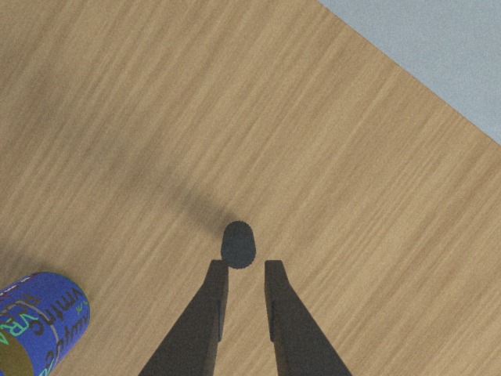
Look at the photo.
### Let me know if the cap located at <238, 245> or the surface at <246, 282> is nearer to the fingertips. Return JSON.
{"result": "cap located at <238, 245>"}

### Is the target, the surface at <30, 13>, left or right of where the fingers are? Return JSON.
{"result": "left"}

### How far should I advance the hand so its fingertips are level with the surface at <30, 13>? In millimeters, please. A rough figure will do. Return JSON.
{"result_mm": 43}

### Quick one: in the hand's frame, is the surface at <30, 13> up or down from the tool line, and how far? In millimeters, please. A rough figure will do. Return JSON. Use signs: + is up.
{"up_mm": 137}

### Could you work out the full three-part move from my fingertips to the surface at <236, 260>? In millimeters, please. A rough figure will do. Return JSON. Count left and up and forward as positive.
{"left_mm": 6, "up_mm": 1, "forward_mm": 19}

